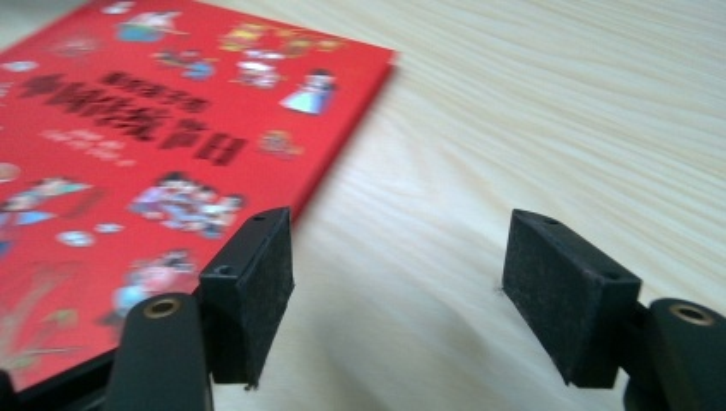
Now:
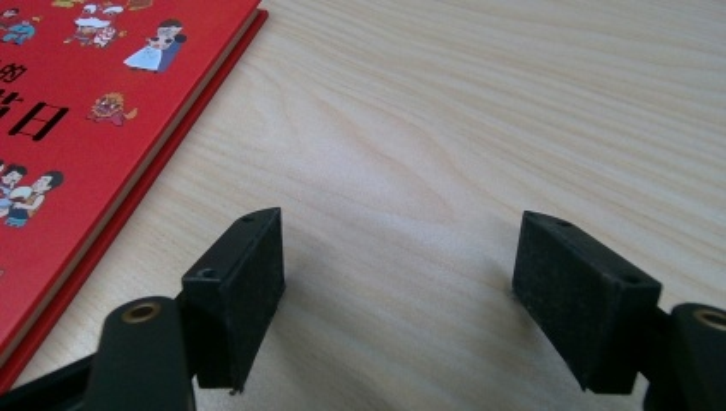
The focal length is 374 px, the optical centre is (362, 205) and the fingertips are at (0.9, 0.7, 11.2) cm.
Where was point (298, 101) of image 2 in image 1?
[429, 152]
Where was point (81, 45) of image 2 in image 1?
[248, 85]
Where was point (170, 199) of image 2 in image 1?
[321, 227]
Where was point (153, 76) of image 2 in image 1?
[311, 118]
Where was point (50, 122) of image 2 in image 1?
[232, 151]
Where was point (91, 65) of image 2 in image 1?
[259, 104]
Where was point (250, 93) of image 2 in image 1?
[385, 140]
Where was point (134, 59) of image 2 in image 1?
[294, 101]
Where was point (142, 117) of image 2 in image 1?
[304, 153]
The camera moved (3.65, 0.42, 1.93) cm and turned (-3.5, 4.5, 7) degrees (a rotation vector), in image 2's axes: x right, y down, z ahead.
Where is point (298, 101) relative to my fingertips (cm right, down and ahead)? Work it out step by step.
Match in image 1: (429, 152)
Lens distortion: small
With the camera's turn undone = (429, 152) rotated by (3.5, -4.5, -7) degrees = (391, 123)
Shift in x = 391 - 298 = 93 px
Pixels from centre = 391 - 362 = 29 px
Depth = (focal length · move right - pixels from centre · move ahead) / shift = (374 · 3.65 - 29 · 1.93) / 93 = (1365.1 - 55.97) / 93 = 1309.13 / 93 = 14.1 cm
Right of the camera = (x - centre x) · depth / focal length = (298 - 362) · 14.1 / 374 = -2.4 cm
Down from the camera = (y - centre y) · depth / focal length = (101 - 205) · 14.1 / 374 = -3.9 cm
Offset = (right, down, depth) - fingertips = (-2.4, -3.9, 14.1) - (0.9, 0.7, 11.2) = (-3.3, -4.6, 2.9) cm
Between the fingers? no
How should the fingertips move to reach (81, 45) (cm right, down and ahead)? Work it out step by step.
Match in image 1: (248, 85)
Lens distortion: small
With the camera's turn undone = (248, 85) rotated by (3.5, -4.5, -7) degrees = (196, 73)
Shift in x = 196 - 81 = 115 px
Pixels from centre = 196 - 362 = -166 px
Depth = (focal length · move right - pixels from centre · move ahead) / shift = (374 · 3.65 - (-166) · 1.93) / 115 = (1365.1 - (-320.38)) / 115 = 1685.48 / 115 = 14.7 cm
Right of the camera ≈ -11.2 cm
Down from the camera ≈ -6.4 cm
Offset = (right, down, depth) - fingertips = (-11.2, -6.4, 14.7) - (0.9, 0.7, 11.2) = (-12.1, -7.1, 3.5) cm
Between the fingers? no
